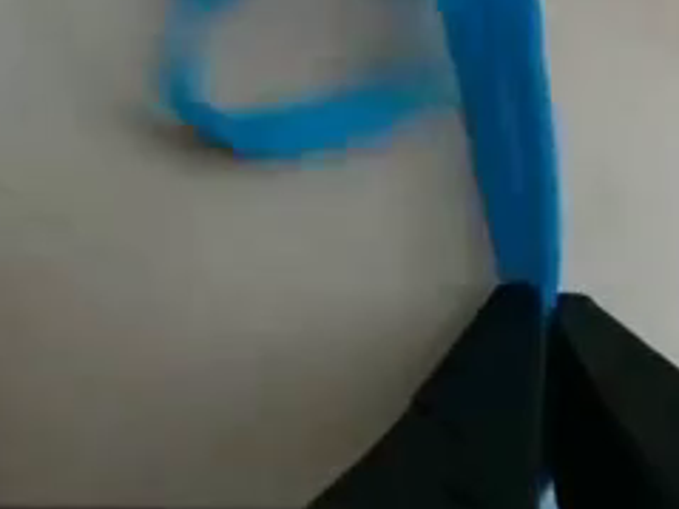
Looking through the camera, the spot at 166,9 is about 0.096 metres away.
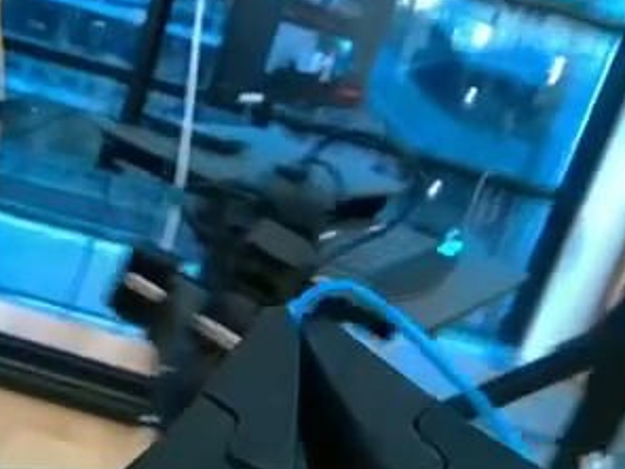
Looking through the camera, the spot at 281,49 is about 1.163 metres away.
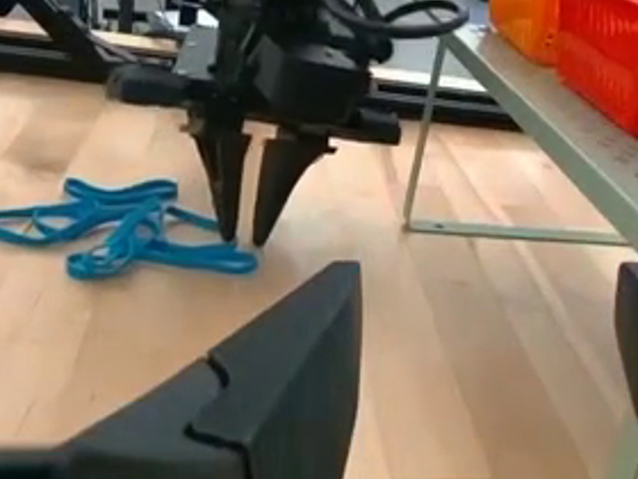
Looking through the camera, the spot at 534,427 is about 0.373 metres away.
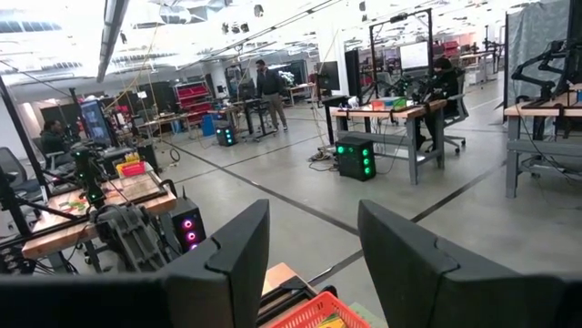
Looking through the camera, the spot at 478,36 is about 5.335 metres away.
